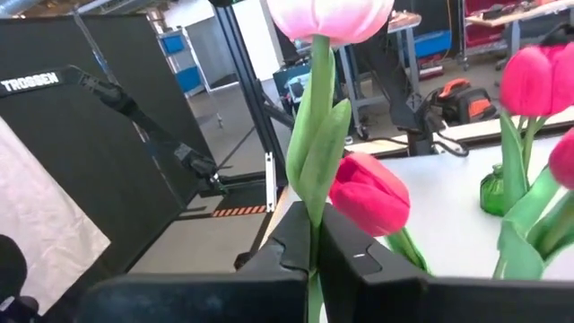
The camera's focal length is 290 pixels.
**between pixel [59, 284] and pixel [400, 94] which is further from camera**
pixel [59, 284]

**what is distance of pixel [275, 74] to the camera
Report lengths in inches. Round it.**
108

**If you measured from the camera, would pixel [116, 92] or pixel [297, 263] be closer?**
pixel [297, 263]

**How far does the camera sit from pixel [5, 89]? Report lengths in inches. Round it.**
22

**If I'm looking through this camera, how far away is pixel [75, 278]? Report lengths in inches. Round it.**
69

